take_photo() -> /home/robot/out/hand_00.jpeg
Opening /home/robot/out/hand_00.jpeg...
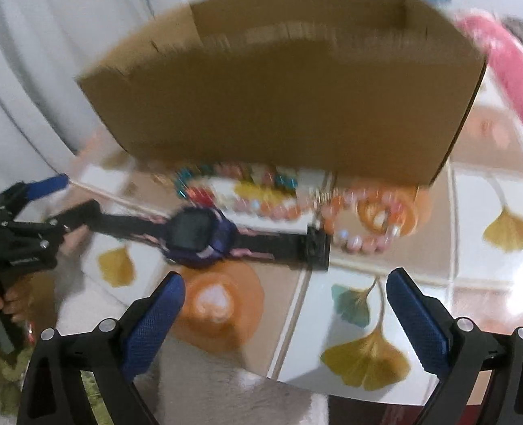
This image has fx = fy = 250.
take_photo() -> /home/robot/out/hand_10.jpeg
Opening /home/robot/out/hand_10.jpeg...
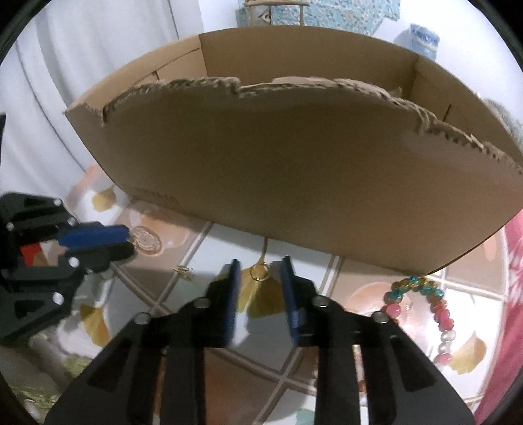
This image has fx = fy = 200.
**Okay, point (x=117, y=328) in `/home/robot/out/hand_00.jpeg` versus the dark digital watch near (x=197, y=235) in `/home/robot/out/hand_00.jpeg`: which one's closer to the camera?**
point (x=117, y=328) in `/home/robot/out/hand_00.jpeg`

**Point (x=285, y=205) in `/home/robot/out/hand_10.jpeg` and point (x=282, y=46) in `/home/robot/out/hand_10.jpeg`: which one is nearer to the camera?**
point (x=285, y=205) in `/home/robot/out/hand_10.jpeg`

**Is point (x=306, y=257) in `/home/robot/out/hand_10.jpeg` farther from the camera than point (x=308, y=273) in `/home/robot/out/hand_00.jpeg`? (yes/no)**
No.

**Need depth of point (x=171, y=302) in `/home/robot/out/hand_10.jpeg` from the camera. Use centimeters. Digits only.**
12.0

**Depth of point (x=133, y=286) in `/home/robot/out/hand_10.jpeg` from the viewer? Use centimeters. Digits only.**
12.6

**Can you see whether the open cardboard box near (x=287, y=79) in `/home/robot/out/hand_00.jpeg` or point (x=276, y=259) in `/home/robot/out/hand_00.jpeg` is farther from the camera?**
point (x=276, y=259) in `/home/robot/out/hand_00.jpeg`

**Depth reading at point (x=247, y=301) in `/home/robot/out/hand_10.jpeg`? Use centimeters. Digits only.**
11.8

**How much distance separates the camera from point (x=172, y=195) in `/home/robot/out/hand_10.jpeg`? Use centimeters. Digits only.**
13.3

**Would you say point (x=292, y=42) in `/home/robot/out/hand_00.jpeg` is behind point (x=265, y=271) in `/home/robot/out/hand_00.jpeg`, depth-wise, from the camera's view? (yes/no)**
No.

